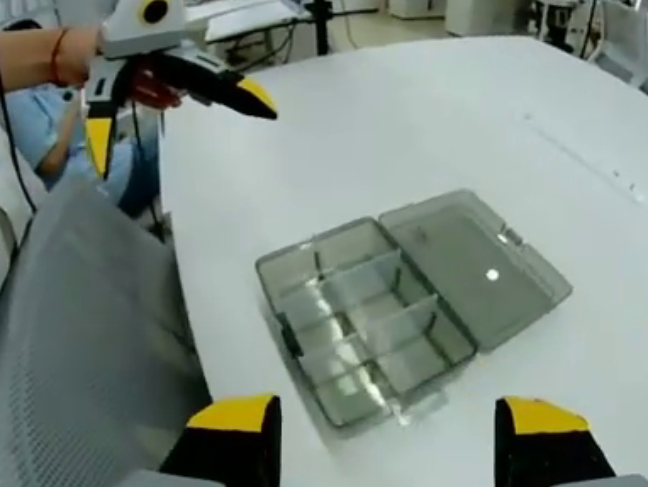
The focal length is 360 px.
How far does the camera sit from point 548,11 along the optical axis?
275.3cm

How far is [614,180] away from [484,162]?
217 millimetres

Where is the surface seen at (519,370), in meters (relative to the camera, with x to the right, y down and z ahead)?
(0.158, 0.108, 0.251)

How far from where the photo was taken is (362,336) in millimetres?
249

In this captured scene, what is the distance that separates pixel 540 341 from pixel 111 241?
1.354 ft

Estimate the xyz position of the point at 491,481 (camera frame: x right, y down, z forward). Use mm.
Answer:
(111, 173, 195)

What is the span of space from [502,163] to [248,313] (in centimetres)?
38.2

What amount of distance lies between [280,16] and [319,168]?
586mm

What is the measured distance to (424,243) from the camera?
0.323 m

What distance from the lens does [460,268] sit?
30.0 centimetres

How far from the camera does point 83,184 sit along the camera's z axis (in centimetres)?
29.4

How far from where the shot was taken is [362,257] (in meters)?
0.347

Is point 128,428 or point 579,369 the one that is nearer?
point 128,428

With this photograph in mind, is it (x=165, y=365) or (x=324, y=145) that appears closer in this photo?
(x=165, y=365)

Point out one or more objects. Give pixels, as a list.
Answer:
- grey mesh chair (65, 369)
- box (404, 301)

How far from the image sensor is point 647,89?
1.186 meters

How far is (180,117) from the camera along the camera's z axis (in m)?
0.658

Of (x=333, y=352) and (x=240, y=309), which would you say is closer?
(x=333, y=352)
